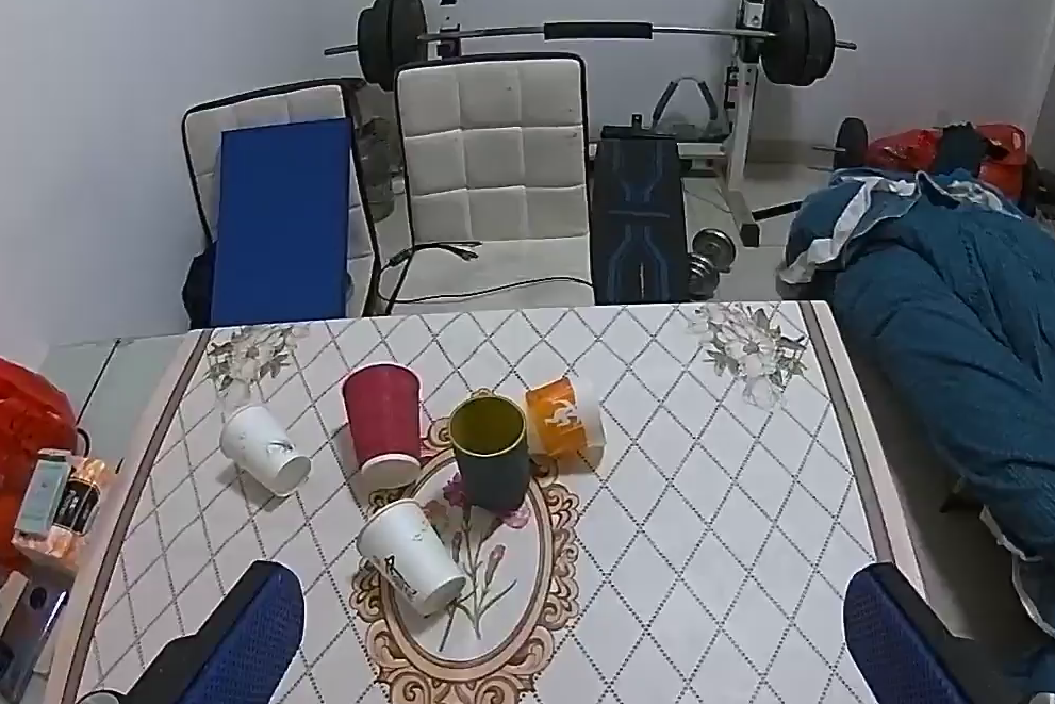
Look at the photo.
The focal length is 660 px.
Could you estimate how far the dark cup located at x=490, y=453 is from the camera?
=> Approx. 61.5 cm
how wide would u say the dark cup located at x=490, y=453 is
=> Approx. 6.4 cm
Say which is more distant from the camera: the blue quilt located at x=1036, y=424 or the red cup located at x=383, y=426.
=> The blue quilt
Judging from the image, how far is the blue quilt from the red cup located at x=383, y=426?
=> Approx. 119.3 cm
